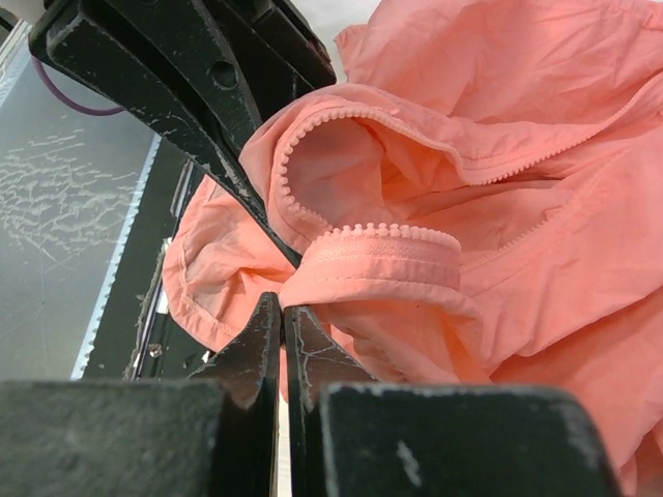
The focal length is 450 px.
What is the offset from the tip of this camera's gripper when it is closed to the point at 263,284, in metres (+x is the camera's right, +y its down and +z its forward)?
(-0.032, 0.008, 0.164)

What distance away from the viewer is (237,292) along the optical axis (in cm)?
34.5

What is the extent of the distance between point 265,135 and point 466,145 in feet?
0.59

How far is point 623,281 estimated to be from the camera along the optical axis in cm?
20.8

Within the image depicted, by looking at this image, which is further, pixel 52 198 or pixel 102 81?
pixel 52 198

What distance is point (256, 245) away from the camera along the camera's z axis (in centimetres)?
36.3

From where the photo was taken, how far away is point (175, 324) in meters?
0.35

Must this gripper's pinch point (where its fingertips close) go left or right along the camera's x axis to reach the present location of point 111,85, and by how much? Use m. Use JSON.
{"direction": "left", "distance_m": 0.058}

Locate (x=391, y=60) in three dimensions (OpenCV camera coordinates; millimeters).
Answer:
(34, -110, 265)

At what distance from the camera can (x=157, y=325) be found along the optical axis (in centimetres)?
35.2

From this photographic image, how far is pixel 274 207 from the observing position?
0.15 m

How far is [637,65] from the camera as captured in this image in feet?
1.04

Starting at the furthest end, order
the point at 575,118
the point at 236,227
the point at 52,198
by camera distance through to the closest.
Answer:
the point at 52,198
the point at 236,227
the point at 575,118

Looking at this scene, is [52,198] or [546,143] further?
[52,198]

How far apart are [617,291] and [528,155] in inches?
4.15

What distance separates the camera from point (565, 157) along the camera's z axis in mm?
287

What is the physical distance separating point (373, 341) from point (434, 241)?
0.04 meters

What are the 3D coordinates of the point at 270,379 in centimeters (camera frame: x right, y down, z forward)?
(-1.1, 2.3, 7.9)

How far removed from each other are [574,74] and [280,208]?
0.26 metres

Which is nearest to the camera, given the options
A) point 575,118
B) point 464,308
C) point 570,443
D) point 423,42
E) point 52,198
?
point 570,443

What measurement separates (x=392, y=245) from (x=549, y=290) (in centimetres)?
12.9

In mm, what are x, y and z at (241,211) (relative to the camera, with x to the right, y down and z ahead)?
(-78, -32, 383)

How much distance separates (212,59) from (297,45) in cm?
4.7

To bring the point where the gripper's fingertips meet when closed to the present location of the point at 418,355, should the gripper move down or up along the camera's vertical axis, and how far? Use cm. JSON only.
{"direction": "down", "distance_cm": 2.0}

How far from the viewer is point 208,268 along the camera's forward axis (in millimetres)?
343

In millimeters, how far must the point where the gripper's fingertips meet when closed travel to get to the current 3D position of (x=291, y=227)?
26

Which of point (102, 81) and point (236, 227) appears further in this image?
point (236, 227)
